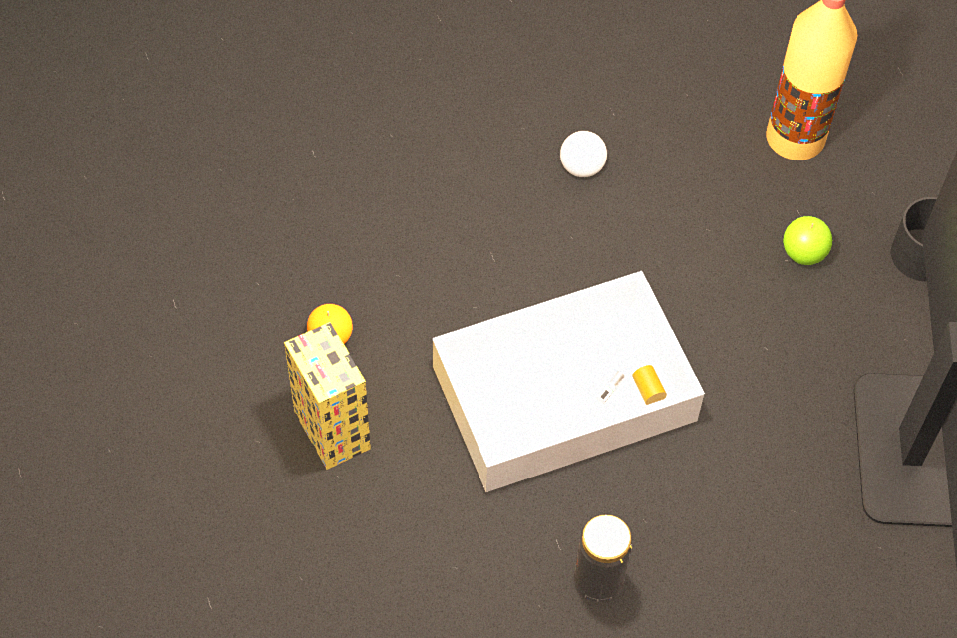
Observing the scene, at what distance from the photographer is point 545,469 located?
231.7cm

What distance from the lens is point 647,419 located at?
230.5 centimetres

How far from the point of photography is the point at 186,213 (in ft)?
8.29

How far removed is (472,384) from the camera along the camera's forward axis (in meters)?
2.39

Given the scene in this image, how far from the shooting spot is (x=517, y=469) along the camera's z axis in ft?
7.49

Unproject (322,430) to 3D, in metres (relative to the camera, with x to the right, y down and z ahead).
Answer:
(-0.195, 0.139, 2.228)

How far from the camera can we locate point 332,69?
2.67 m

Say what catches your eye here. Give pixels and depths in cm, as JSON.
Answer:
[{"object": "jar", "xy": [602, 558], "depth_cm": 212.1}, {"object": "cylinder", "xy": [649, 384], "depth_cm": 235.7}]

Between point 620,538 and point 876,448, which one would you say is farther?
point 876,448

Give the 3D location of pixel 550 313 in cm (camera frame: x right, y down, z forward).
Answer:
(9.6, -0.7, 238.2)

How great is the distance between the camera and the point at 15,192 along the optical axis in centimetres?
254.0

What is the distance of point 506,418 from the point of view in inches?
93.01

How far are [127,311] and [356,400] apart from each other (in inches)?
16.42

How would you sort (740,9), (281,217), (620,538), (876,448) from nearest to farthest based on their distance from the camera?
(620,538)
(876,448)
(281,217)
(740,9)

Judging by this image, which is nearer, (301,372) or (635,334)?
(301,372)

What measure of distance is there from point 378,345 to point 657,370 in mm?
379

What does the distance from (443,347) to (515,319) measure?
0.347 ft

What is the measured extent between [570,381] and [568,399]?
0.03 meters
